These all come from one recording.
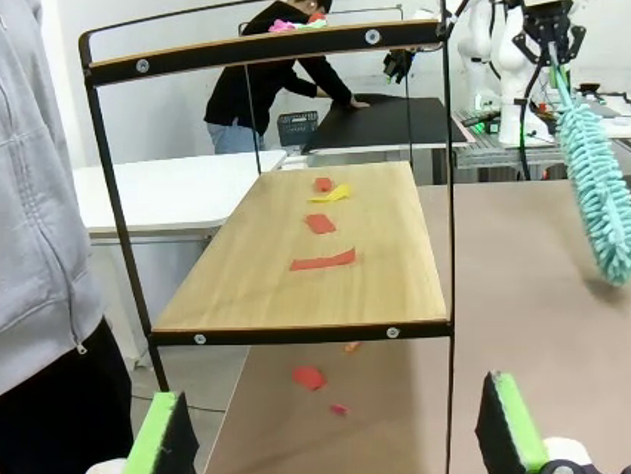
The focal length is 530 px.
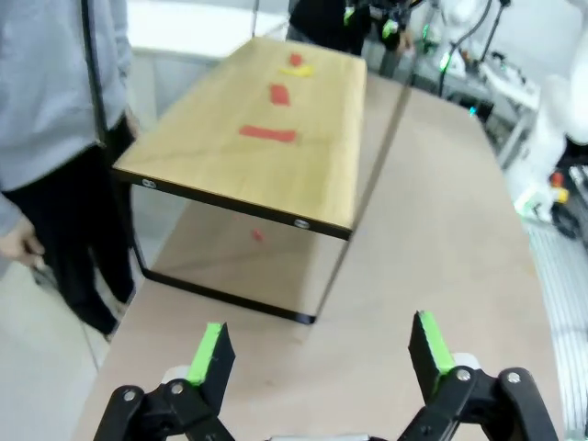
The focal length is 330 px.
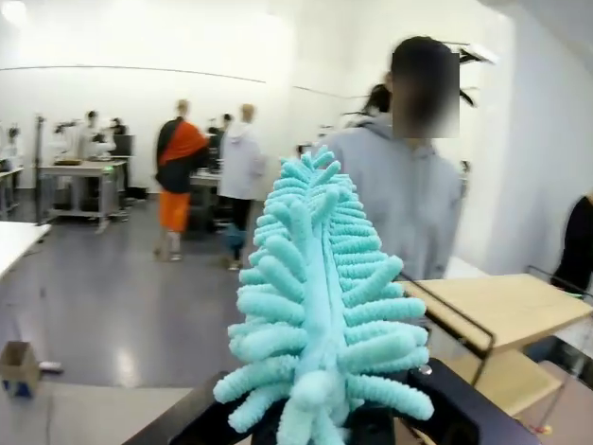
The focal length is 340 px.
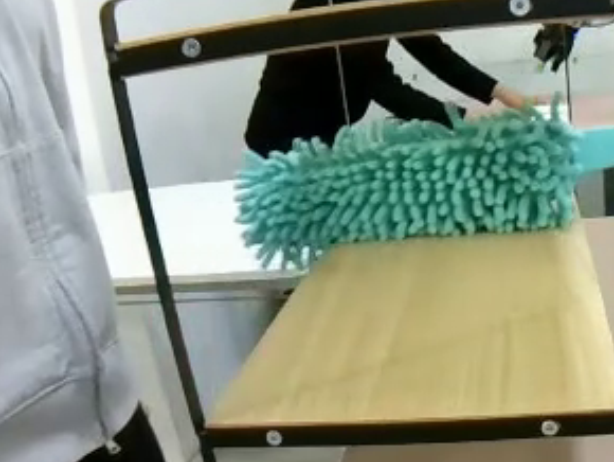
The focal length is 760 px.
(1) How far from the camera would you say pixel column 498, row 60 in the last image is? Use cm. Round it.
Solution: ~323 cm.
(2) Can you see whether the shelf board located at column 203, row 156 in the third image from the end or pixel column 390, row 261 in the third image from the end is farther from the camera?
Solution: Pixel column 390, row 261 in the third image from the end.
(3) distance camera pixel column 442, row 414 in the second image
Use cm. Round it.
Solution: ~7 cm.
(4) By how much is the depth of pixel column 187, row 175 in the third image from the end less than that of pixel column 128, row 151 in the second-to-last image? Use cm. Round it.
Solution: 408 cm.
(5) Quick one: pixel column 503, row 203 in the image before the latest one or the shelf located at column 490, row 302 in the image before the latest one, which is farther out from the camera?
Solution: Pixel column 503, row 203 in the image before the latest one.
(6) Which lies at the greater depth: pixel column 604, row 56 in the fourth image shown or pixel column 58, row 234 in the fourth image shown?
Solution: Pixel column 604, row 56 in the fourth image shown.
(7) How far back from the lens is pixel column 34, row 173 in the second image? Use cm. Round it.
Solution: ~37 cm.
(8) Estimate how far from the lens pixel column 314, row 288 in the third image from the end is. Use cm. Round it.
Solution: ~40 cm.
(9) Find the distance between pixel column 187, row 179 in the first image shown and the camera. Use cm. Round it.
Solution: ~139 cm.
